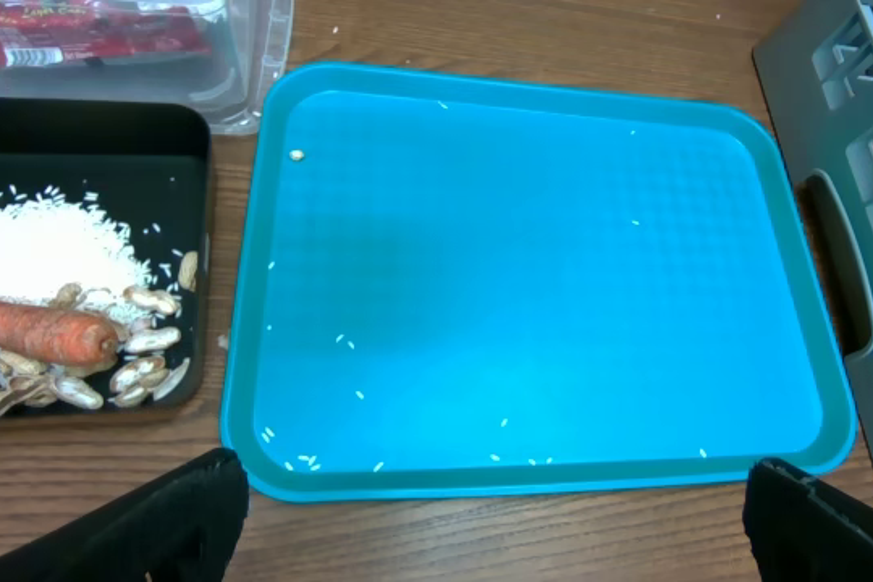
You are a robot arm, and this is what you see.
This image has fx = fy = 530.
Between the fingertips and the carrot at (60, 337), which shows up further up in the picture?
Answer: the carrot at (60, 337)
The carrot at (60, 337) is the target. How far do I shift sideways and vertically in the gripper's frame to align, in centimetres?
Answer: left by 21.8, down by 6.2
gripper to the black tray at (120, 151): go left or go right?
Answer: left
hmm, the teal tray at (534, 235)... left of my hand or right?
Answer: right
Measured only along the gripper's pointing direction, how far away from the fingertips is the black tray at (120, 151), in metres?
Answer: 0.270
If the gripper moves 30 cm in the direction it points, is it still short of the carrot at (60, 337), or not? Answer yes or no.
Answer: no
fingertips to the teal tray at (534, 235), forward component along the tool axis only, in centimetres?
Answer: 29.1
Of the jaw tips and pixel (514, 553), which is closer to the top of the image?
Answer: the jaw tips
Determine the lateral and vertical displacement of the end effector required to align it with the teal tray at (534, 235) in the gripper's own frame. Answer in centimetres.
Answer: right by 2.7, down by 5.9
